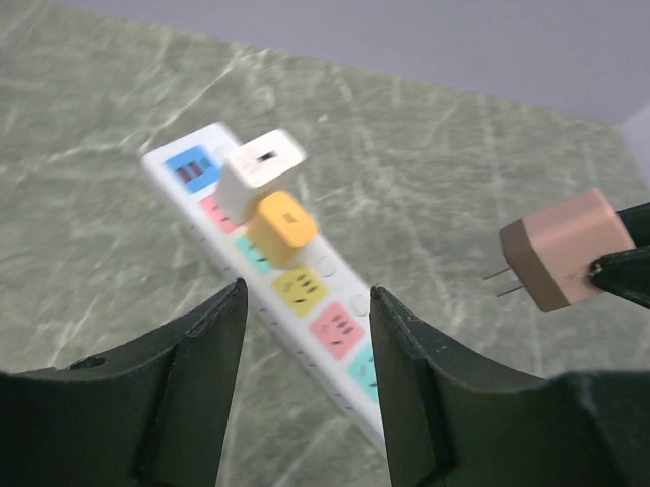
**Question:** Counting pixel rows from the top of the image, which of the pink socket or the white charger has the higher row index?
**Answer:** the pink socket

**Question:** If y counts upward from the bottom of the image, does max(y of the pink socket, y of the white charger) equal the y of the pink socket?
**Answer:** no

